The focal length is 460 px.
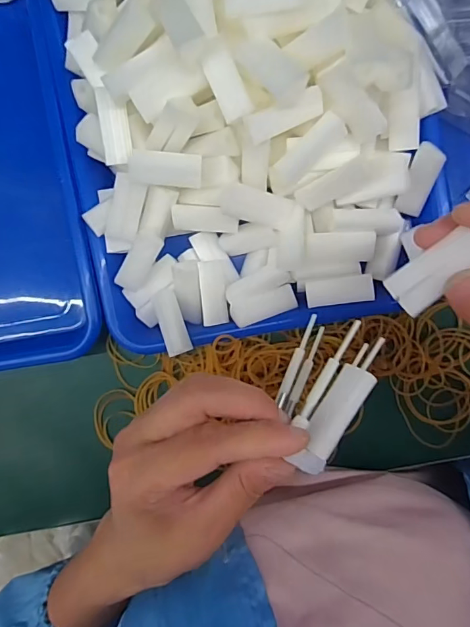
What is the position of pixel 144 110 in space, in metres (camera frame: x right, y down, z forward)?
(-0.054, -0.121, 0.271)

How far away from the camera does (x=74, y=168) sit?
326 mm

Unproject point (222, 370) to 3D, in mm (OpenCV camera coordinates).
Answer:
(-9, 41, 327)

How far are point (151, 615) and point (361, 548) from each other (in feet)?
0.389

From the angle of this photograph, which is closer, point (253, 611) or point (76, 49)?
point (253, 611)

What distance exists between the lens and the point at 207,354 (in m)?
0.331

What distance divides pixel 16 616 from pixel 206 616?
157 millimetres

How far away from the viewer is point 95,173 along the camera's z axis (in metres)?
0.326

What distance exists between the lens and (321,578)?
243 millimetres

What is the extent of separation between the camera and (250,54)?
25.8 cm

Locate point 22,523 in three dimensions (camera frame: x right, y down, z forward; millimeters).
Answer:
(-186, 184, 399)

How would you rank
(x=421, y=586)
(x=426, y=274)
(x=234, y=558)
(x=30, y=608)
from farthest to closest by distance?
(x=30, y=608) > (x=234, y=558) > (x=421, y=586) > (x=426, y=274)

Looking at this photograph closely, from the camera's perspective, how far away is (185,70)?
0.263 meters

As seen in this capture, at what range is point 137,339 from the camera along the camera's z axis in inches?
13.23

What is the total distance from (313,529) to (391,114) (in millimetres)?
254

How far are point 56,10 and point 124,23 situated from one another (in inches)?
3.53

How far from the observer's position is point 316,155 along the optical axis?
27.4cm

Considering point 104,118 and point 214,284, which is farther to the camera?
point 214,284

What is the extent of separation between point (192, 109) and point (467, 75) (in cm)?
17.7

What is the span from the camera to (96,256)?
13.00 inches

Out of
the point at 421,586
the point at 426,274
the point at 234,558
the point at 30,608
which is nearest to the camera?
the point at 426,274

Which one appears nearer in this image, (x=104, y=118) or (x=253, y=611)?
(x=253, y=611)

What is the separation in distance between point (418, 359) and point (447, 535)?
0.119m
